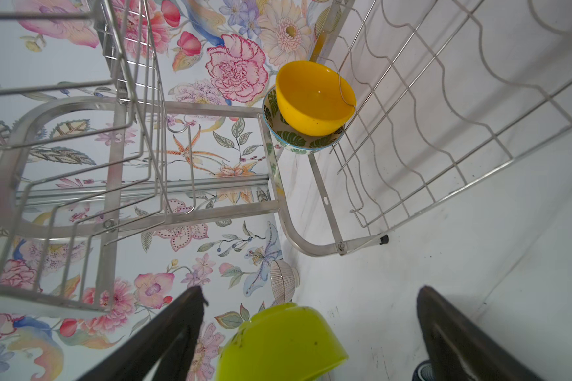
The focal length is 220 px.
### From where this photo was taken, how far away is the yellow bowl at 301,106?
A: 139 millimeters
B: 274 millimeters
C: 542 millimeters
B

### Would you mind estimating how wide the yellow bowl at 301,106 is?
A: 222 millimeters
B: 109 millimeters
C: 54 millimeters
B

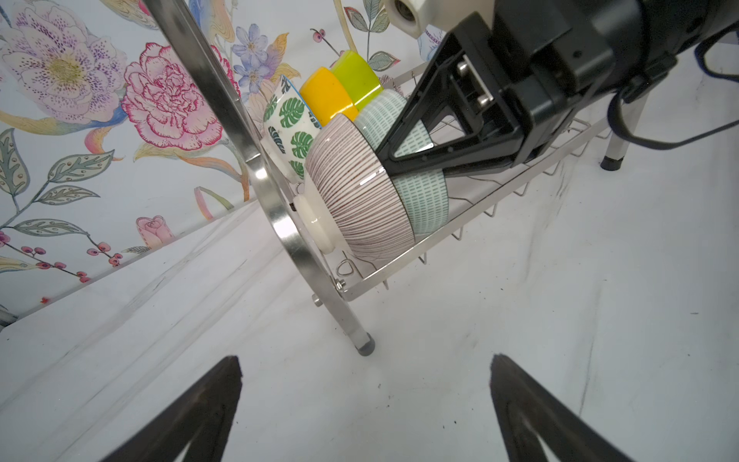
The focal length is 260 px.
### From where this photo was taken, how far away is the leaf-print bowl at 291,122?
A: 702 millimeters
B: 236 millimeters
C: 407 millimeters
B

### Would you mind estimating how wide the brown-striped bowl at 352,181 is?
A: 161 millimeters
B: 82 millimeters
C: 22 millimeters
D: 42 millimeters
D

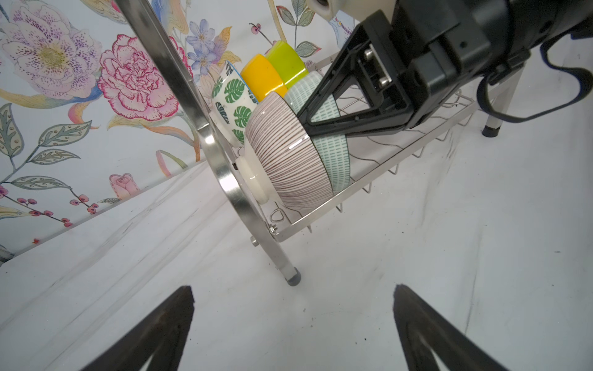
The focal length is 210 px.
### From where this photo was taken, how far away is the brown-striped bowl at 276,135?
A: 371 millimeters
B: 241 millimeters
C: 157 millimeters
C

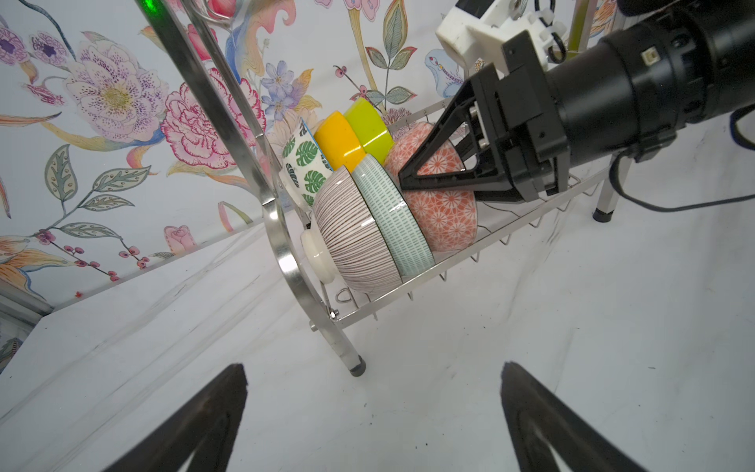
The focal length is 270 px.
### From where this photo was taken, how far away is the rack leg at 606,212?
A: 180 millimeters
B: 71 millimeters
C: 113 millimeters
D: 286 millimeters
D

